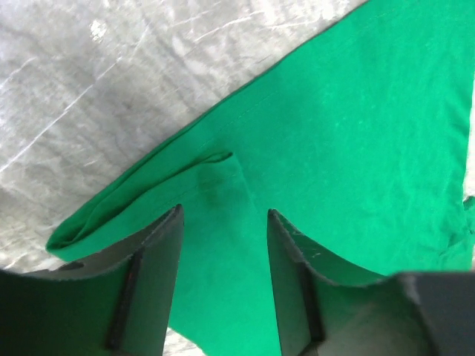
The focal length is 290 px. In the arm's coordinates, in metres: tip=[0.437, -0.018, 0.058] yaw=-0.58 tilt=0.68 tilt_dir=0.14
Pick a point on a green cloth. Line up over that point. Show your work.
Green cloth: at (345, 140)
Going straight down, the gripper lands at: (193, 183)
Error right in the image: about 0.134 m
Error up in the image: about 0.007 m
Image right, in the arm's axes = (cos(yaw), sin(yaw)) = (cos(-0.58), sin(-0.58)) = (0.836, -0.548)
Image up, in the arm's axes = (-sin(yaw), cos(yaw)) = (0.548, 0.836)
Move = error right * image right + error up * image up = 0.134 * (0.836, -0.548) + 0.007 * (0.548, 0.836) = (0.116, -0.068) m
Target = tip + move = (0.437, -0.018) + (0.116, -0.068) = (0.553, -0.086) m
Distance to move = sqrt(0.116^2 + (-0.068)^2) = 0.134 m
Lined up before the move (within 0.02 m)? 0.134 >= 0.02, so no
